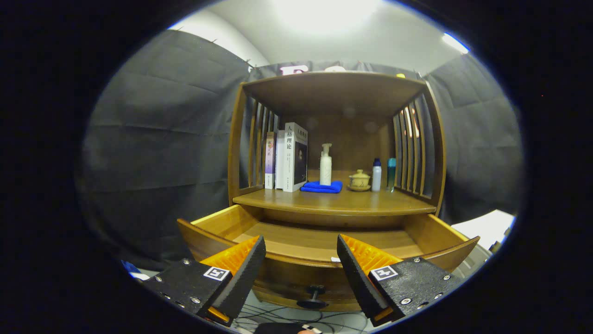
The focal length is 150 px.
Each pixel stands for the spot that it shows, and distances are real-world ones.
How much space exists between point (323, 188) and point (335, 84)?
0.379m

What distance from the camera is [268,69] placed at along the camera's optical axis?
115.7 cm

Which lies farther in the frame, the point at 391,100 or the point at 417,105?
the point at 391,100

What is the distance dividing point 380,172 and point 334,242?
326 millimetres

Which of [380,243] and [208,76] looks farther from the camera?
[208,76]

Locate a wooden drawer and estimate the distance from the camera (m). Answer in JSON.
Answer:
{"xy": [319, 241], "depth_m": 0.358}

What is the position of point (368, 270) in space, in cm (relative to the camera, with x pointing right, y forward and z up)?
(4.5, 7.3, -7.4)

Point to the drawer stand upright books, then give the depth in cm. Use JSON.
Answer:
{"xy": [289, 157], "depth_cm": 50.1}

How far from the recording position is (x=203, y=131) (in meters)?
0.795

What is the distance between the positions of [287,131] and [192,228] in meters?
0.439

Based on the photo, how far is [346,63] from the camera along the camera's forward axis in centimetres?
107.8

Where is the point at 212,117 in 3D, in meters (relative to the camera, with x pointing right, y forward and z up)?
(-0.603, 0.848, 0.436)

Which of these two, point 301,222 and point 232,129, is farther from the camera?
point 301,222

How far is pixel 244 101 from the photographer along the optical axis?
37.6 cm

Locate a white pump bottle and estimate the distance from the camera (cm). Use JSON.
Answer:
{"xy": [325, 164], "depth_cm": 55.0}

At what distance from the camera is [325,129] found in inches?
25.65

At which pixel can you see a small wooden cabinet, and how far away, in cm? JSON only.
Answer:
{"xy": [336, 93], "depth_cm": 40.9}

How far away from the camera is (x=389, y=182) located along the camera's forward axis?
1.691 feet

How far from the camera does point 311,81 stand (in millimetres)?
344

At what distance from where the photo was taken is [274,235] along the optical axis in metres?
0.385

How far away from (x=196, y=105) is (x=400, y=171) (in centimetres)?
119.6

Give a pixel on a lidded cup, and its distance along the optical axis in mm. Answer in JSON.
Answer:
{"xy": [359, 180], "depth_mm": 505}

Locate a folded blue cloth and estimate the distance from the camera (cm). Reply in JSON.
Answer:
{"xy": [322, 187], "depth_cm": 50.5}
